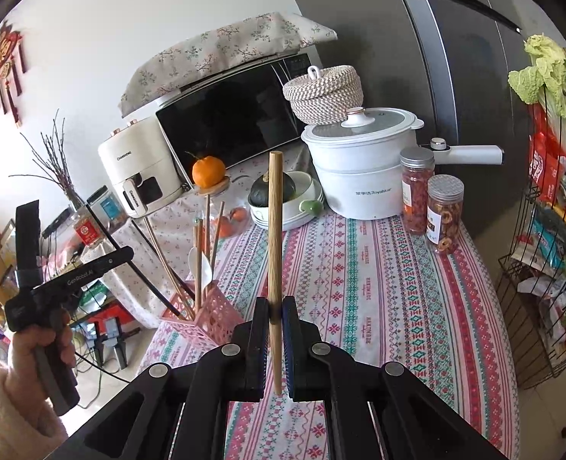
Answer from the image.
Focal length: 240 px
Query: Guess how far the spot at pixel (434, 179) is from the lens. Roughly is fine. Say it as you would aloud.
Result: twenty-nine centimetres
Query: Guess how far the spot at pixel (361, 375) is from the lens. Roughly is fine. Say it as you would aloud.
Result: six centimetres
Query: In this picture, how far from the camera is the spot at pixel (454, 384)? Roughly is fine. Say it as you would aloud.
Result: seventeen centimetres
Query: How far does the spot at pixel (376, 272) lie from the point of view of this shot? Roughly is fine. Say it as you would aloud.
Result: thirty-five centimetres
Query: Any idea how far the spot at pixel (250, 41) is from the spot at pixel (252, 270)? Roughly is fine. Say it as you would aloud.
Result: fifty-six centimetres
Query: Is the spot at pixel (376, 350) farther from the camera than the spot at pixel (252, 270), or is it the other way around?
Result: the spot at pixel (252, 270)
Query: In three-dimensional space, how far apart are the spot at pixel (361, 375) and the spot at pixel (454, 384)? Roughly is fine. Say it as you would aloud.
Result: twenty-three centimetres
